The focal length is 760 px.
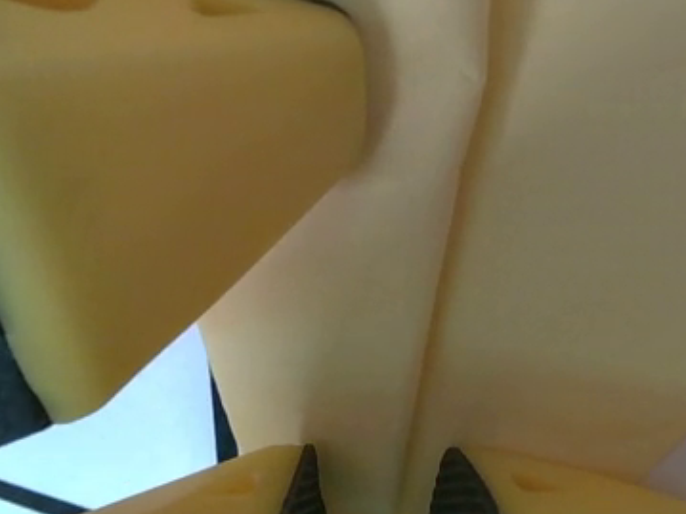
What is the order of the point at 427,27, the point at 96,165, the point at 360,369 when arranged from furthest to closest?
the point at 360,369, the point at 427,27, the point at 96,165

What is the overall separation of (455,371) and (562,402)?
0.041 feet

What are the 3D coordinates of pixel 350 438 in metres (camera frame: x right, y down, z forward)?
(0.001, 0.023, 0.099)

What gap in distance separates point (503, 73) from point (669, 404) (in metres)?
0.04

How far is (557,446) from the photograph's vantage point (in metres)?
0.09

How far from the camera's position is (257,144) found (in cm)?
6.1

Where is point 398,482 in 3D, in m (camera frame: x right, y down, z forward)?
(0.007, 0.029, 0.100)

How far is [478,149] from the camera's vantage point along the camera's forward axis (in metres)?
0.08

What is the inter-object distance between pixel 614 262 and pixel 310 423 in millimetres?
45

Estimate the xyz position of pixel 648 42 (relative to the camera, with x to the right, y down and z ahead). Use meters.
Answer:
(0.028, -0.020, 0.066)

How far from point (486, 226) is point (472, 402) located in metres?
0.02

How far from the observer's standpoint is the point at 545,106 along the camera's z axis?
0.07 metres

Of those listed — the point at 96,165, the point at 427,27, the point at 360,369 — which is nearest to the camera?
the point at 96,165

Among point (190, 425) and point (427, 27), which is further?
point (190, 425)

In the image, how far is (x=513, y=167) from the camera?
76 mm

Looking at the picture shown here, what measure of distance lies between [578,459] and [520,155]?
36mm

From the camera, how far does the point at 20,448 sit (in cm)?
13.4

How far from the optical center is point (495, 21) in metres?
0.07

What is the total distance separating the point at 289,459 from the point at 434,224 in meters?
0.03

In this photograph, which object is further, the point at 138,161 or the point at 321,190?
the point at 321,190

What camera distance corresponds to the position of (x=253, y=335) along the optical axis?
98 millimetres

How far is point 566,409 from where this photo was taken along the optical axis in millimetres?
85

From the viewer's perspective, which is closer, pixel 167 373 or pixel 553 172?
pixel 553 172
